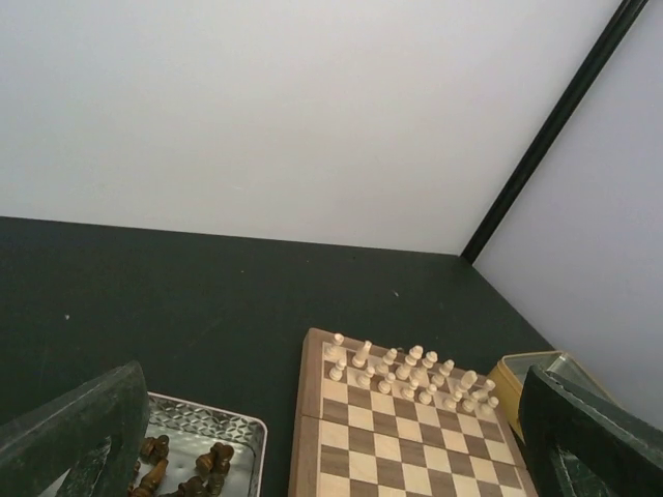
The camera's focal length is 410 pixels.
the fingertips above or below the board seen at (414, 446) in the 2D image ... above
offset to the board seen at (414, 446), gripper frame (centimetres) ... right: 9, then down: 32, then forward: 25
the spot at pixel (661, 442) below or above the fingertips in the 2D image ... below
